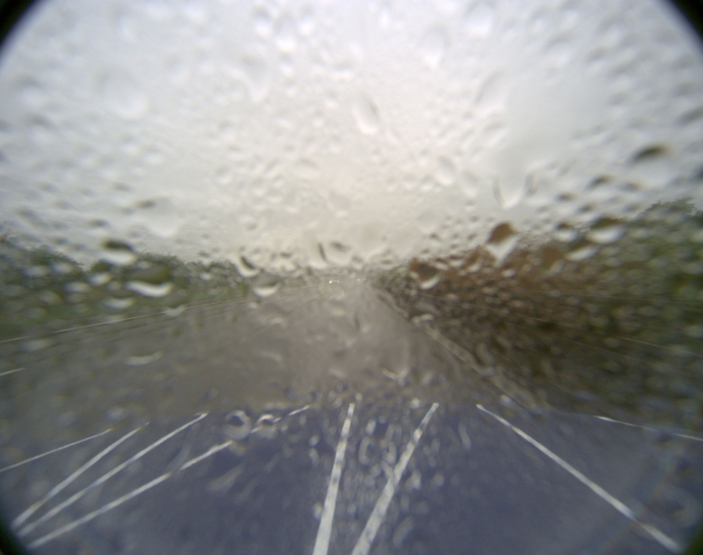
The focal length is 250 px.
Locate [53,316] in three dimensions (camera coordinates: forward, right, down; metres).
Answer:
(13.40, -16.24, 1.99)

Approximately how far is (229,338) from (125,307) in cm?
1638

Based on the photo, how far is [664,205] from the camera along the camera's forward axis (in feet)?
72.3

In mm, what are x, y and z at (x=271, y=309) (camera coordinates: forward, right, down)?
(13582, -4463, 1613)

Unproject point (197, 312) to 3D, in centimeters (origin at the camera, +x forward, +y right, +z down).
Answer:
(1378, -867, 180)

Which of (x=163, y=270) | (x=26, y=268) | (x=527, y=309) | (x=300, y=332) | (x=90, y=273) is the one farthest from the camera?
(x=163, y=270)

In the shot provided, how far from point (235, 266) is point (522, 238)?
4134 centimetres

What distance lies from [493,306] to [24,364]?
10491 mm

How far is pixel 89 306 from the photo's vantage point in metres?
15.7

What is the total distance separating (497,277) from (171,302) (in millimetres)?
23282

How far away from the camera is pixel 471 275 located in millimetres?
7105

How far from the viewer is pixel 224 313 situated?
1249 cm

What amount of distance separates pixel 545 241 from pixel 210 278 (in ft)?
117

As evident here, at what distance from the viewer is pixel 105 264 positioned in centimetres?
2032

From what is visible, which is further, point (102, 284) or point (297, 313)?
point (102, 284)

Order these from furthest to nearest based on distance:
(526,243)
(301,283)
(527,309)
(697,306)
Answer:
(301,283)
(526,243)
(527,309)
(697,306)

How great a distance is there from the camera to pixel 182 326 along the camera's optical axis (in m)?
9.29

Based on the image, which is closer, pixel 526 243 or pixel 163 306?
pixel 526 243

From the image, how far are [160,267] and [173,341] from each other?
2363 centimetres

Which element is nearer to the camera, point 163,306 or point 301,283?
point 163,306

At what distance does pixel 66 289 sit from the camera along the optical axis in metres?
16.4

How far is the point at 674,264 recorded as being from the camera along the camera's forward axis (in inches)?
114

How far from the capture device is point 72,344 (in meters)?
7.05
